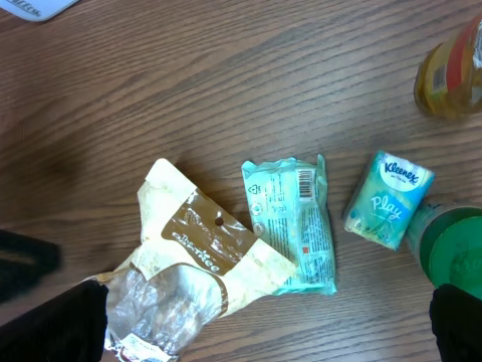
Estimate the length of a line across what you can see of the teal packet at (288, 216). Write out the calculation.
Actual span ≈ 12.0 cm
Endpoints: (282, 159), (296, 292)
Span in pixels = √((296 − 282)² + (292 − 159)²) = 134 px
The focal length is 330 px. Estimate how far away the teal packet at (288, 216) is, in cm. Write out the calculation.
Distance = focal length × actual span ÷ span in pixels = 330 × 12.0 ÷ 134 = 29.6 cm
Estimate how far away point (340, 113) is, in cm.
29.7
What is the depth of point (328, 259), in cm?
29.1
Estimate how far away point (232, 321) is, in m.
0.342
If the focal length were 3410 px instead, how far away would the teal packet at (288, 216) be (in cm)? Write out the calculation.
Distance = focal length × actual span ÷ span in pixels = 3410 × 12.0 ÷ 134 = 305.4 cm
